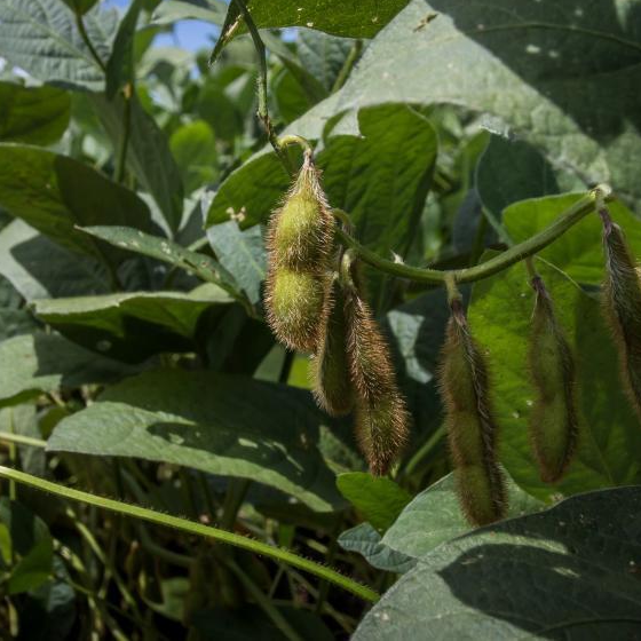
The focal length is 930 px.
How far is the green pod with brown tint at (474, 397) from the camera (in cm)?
18.0
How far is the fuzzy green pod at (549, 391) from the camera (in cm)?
17.7
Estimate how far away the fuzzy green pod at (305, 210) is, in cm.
17.8
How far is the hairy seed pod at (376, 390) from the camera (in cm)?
19.2
